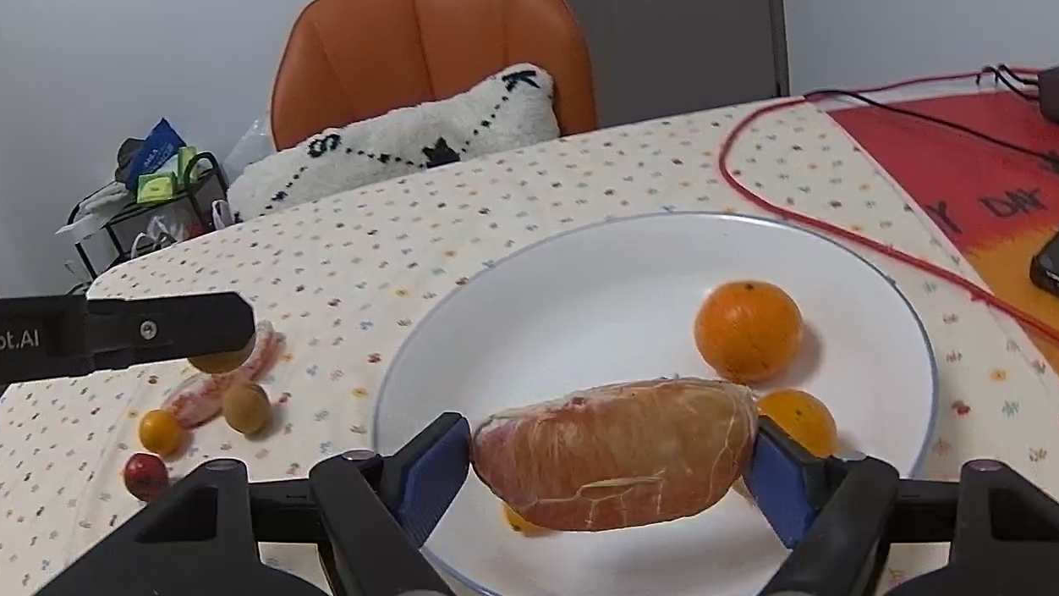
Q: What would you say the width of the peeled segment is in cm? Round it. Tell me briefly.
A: In reality, the peeled segment is 3 cm wide.
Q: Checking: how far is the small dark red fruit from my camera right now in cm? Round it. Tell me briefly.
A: The depth of the small dark red fruit is 24 cm.
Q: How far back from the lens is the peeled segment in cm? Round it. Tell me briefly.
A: The distance from the camera to the peeled segment is 12 cm.
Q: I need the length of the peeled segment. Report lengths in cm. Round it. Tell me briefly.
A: Physically, the peeled segment is about 6 cm in length.
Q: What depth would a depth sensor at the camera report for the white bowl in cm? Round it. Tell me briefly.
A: From the lens, the white bowl is about 30 cm away.
